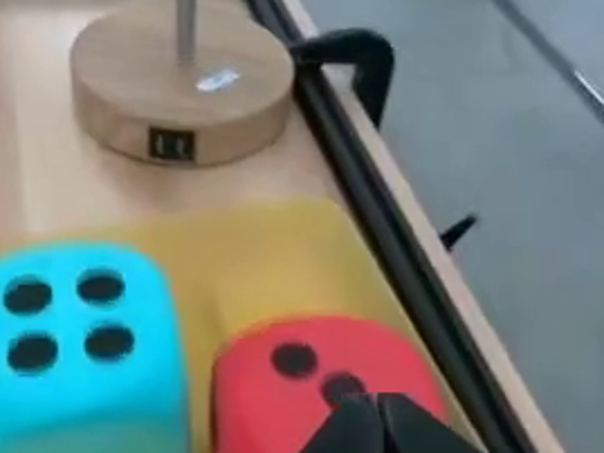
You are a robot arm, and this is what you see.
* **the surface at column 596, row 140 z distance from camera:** 207.0 cm
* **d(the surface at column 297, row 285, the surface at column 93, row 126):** 16.5 cm
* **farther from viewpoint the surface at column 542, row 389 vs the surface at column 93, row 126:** the surface at column 542, row 389
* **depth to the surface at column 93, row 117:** 44.8 cm
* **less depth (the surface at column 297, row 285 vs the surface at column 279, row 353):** the surface at column 279, row 353
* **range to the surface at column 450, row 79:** 218.9 cm
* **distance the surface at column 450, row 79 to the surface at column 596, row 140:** 44.9 cm
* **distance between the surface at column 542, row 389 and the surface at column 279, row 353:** 128.8 cm
